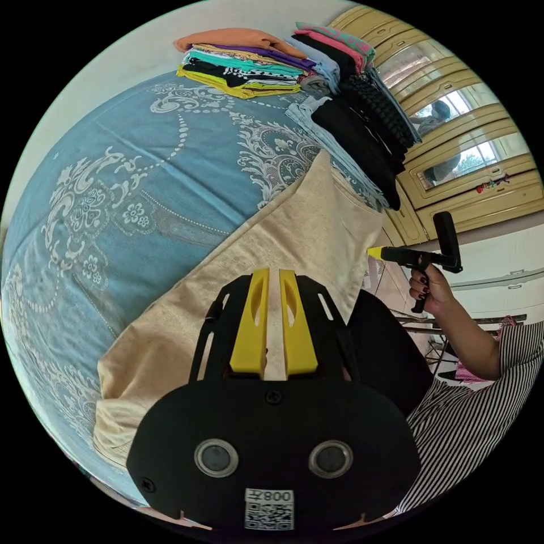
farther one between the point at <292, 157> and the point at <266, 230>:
The point at <292, 157>.
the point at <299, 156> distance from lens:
40 centimeters.
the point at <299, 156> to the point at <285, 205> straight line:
21 centimeters.
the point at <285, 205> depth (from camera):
35 centimeters.
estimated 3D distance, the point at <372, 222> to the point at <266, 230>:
39 centimeters.
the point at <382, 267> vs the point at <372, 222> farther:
The point at <382, 267>.
